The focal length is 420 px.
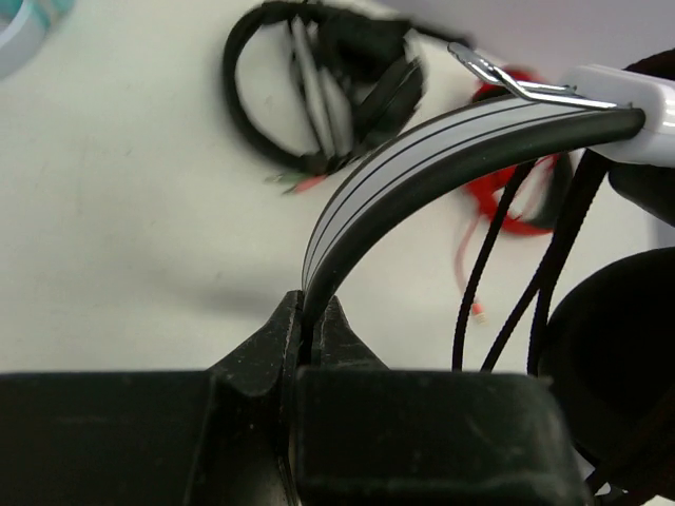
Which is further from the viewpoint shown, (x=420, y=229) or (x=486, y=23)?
(x=486, y=23)

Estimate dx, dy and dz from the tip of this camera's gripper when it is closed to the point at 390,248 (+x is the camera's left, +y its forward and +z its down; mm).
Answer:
(-67, 266, -25)

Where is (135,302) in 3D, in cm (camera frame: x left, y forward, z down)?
(15.1, 32.2, 3.5)

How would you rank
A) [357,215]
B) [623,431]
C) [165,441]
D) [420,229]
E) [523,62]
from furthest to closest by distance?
1. [523,62]
2. [420,229]
3. [623,431]
4. [357,215]
5. [165,441]

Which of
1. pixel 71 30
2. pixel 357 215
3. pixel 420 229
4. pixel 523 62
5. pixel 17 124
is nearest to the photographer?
pixel 357 215

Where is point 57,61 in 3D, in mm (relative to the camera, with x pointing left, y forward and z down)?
(220, 331, -158)

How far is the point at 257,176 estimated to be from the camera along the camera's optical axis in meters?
0.377

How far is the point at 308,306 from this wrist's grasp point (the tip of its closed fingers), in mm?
38

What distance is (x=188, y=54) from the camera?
1.223ft

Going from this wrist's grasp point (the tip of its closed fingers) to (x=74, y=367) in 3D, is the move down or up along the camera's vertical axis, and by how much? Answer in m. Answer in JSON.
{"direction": "down", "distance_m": 0.064}

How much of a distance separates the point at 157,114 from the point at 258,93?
0.095m

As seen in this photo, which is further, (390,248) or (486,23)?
(486,23)

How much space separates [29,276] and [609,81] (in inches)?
13.92

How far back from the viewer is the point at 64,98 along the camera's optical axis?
328 millimetres

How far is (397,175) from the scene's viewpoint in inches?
3.86

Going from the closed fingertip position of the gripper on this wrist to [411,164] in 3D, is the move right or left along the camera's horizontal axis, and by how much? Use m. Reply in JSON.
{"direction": "right", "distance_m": 0.025}

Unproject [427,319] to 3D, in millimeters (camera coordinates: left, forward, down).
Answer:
(-99, 416, 63)

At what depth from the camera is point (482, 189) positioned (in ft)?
1.447

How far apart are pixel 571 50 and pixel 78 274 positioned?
1.961ft

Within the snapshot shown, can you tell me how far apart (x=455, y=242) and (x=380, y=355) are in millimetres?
150

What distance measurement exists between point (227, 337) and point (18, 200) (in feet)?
0.612

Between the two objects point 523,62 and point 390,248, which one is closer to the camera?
point 390,248

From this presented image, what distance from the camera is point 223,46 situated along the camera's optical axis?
0.386 m

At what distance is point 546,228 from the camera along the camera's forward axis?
1.480 feet

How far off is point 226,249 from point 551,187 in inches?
14.83

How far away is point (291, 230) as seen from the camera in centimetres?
38.0

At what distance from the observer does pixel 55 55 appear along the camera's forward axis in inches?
13.04
